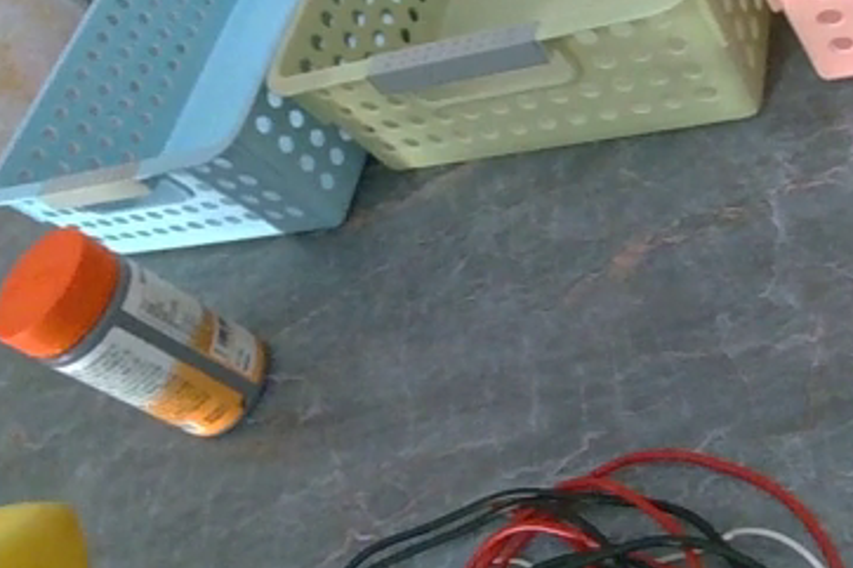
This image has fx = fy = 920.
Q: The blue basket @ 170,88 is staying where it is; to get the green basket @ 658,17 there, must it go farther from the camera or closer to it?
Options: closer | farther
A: farther
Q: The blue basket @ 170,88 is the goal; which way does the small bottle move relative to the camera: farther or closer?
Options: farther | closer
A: farther
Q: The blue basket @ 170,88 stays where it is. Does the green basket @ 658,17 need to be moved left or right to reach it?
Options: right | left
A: left
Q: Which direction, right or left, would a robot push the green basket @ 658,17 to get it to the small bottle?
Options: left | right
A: left
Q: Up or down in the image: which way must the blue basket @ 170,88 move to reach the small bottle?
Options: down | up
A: down
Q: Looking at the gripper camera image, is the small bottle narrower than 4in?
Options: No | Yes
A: Yes
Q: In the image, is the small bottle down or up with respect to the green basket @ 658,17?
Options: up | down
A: down
